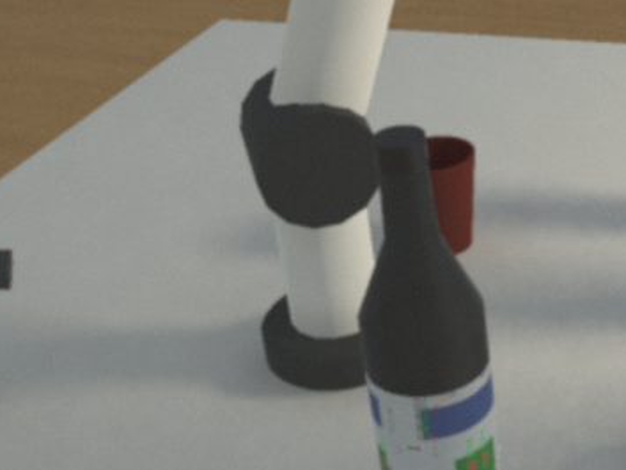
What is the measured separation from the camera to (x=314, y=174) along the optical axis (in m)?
1.055

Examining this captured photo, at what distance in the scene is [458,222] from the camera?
1274 millimetres

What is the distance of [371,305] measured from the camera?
0.853m

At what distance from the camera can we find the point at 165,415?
114.3 centimetres

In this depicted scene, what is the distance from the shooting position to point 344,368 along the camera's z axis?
44.19 inches

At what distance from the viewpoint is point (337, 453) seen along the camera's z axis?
1068 mm

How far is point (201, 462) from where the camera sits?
3.559 feet

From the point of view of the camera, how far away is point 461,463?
0.880m

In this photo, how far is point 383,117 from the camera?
5.155 ft
